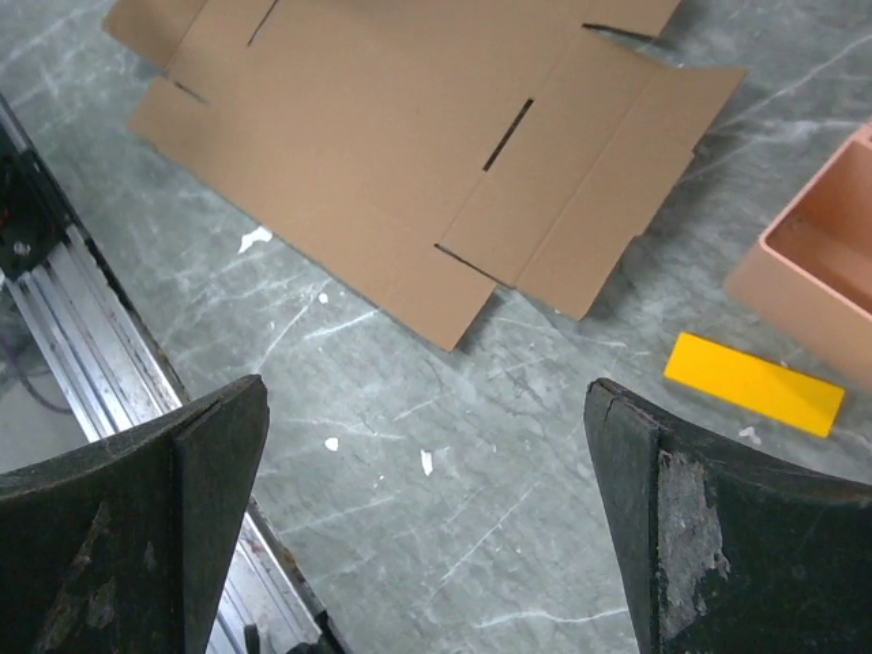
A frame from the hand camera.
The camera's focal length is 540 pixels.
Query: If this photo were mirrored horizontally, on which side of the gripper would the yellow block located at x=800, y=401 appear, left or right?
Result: Left
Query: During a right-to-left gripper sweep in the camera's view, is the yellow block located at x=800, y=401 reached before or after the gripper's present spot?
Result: Before
